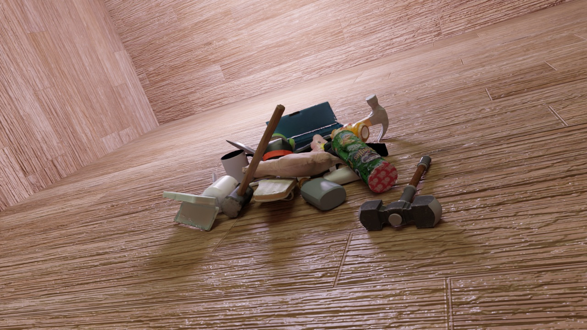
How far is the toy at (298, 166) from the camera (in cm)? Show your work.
Edges: (255, 171), (343, 162)
Actual span across the line of sight ≈ 24.0 cm
Span in pixels = sqrt((343 - 255)^2 + (171 - 162)^2) = 88 px
Focal length ≈ 420 px
Depth = focal length * actual span / span in pixels = 420 * 24.0 / 88 = 114.5 cm
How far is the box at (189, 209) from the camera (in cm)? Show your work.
Edges: (162, 195), (217, 203)
Actual span across the line of sight ≈ 14.8 cm
Span in pixels = sqrt((217 - 162)^2 + (203 - 195)^2) = 56 px
Depth = focal length * actual span / span in pixels = 420 * 14.8 / 56 = 111.0 cm
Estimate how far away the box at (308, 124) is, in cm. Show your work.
Edges: (273, 133), (329, 103)
Actual span across the line of sight ≈ 20.5 cm
Span in pixels = sqrt((329 - 273)^2 + (133 - 103)^2) = 64 px
Depth = focal length * actual span / span in pixels = 420 * 20.5 / 64 = 134.5 cm
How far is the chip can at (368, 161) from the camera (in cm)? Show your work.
Edges: (336, 131), (391, 187)
Actual span across the line of sight ≈ 18.8 cm
Span in pixels = sqrt((391 - 336)^2 + (187 - 131)^2) = 78 px
Depth = focal length * actual span / span in pixels = 420 * 18.8 / 78 = 101.2 cm
